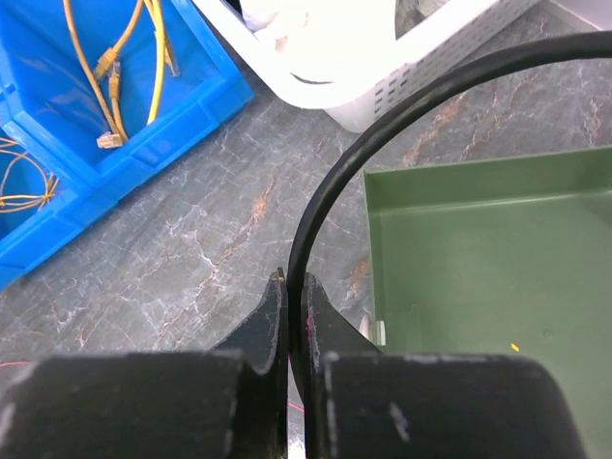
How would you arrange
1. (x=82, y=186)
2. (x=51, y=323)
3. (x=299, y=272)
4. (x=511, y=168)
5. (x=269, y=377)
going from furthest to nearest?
(x=51, y=323)
(x=82, y=186)
(x=511, y=168)
(x=299, y=272)
(x=269, y=377)

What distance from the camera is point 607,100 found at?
10.06 inches

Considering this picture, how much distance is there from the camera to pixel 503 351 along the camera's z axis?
22.7cm

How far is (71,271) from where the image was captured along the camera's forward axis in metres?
0.353

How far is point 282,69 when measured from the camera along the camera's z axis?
21.7cm

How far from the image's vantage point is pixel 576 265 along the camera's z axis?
229 millimetres

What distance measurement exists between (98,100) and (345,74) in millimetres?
290

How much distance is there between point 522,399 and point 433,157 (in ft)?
0.880

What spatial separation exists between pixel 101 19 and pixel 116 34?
19 millimetres

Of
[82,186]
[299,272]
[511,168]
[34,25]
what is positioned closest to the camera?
[299,272]

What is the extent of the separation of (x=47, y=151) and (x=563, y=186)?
358 millimetres

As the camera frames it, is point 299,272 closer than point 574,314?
Yes

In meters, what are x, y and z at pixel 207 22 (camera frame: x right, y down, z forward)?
(-0.091, -0.191, 0.345)

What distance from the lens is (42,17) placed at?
0.377 m

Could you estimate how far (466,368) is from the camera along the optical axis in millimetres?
34

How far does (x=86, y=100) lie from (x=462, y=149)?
367 millimetres

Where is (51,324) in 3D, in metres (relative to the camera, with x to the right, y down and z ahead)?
(-0.233, 0.087, 0.341)

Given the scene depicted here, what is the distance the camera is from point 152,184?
35.5 centimetres

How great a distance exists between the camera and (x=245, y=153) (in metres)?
0.334

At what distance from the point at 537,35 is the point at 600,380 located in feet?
0.799

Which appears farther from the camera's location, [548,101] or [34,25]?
[34,25]

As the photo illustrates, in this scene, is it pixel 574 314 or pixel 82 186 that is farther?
pixel 82 186

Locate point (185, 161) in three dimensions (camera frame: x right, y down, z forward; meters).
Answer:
(-0.113, -0.063, 0.351)
